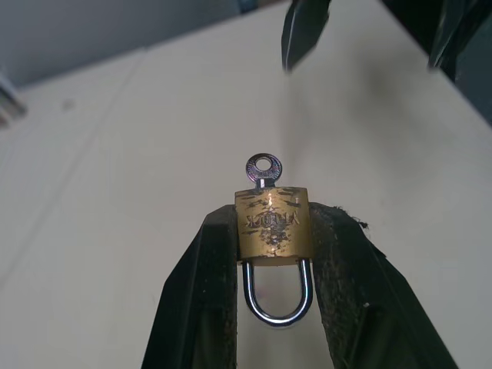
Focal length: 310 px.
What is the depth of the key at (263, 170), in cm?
10.6
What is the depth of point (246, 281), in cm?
9.2
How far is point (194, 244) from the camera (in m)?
0.07
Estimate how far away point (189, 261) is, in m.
0.07
